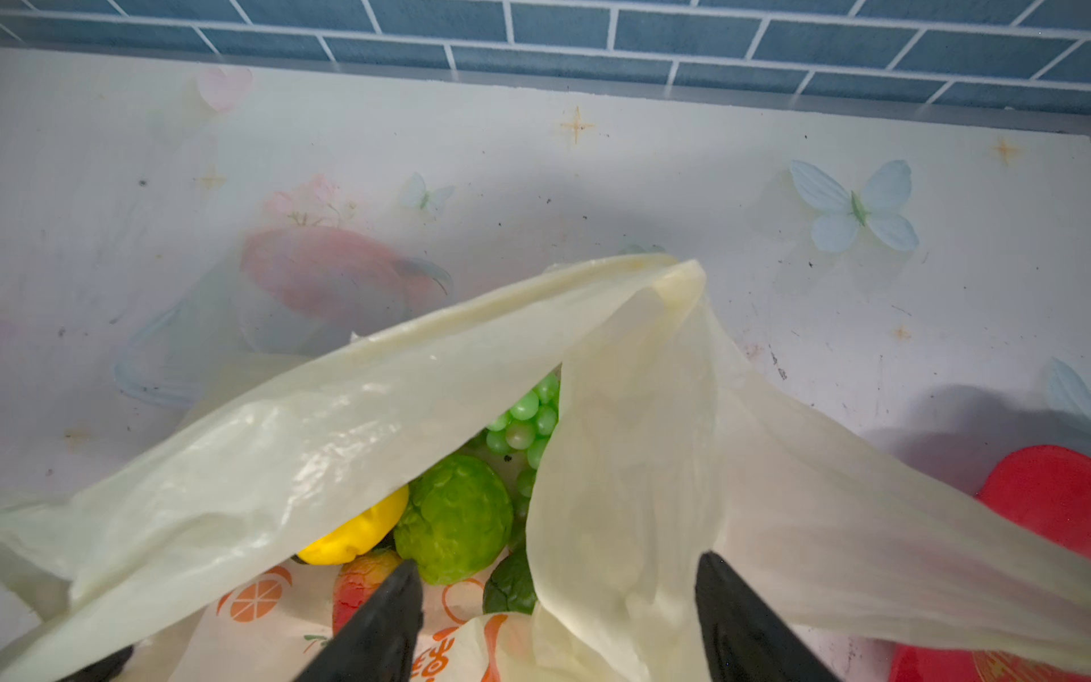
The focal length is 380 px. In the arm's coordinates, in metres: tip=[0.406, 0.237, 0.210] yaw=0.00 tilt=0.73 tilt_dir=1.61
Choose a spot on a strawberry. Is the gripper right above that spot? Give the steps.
Strawberry: at (357, 581)
Going straight down, the gripper lands at: (559, 499)
Offset right in the picture ≈ -0.123 m
Offset up in the picture ≈ -0.042 m
Picture right, in the arm's axes = (cos(yaw), sin(yaw)) = (cos(0.00), sin(0.00)) = (1.000, 0.000)
Picture up, in the arm's axes = (-sin(yaw), cos(yaw)) = (0.000, 1.000)
Move = offset right · picture right + offset up · picture up = -0.123 · (1.000, 0.000) + (-0.042) · (0.000, 1.000) = (-0.123, -0.042) m
Target = tip + move = (0.406, 0.237) + (-0.123, -0.042) = (0.283, 0.195) m
Length of the move = √((-0.123)² + (-0.042)²) = 0.130 m
Lined up (within 0.02 m)? 0.130 ≥ 0.02, so no
